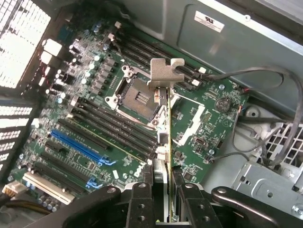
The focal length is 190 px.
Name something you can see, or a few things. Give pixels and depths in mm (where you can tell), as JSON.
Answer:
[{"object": "processor socket", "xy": [137, 95], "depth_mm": 292}, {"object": "motherboard", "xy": [199, 123], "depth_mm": 233}, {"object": "gpu", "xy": [169, 142]}]

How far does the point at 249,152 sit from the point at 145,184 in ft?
0.828

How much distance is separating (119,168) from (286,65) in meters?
0.254

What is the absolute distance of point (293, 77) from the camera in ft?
0.608

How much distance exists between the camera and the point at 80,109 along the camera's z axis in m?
0.294

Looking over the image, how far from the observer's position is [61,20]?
0.275 m

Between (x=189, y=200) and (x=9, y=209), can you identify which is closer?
(x=189, y=200)

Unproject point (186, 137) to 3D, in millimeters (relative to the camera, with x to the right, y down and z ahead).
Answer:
(46, 27, 242)

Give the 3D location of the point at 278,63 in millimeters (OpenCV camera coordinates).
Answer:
(125, -52, 181)

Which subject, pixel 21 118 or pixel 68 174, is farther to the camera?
pixel 68 174

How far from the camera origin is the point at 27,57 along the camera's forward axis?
258 millimetres

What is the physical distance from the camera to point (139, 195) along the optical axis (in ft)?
0.310

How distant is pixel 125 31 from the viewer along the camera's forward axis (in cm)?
28.9

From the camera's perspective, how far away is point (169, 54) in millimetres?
286

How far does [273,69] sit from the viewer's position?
0.189 meters

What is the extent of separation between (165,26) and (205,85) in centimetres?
10.6

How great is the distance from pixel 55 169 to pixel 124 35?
9.55 inches

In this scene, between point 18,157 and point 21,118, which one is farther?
point 18,157
